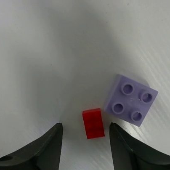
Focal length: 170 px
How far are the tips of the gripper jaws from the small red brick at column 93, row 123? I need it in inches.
0.4 inches
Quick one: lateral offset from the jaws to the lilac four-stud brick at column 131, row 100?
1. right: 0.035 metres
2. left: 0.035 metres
1.
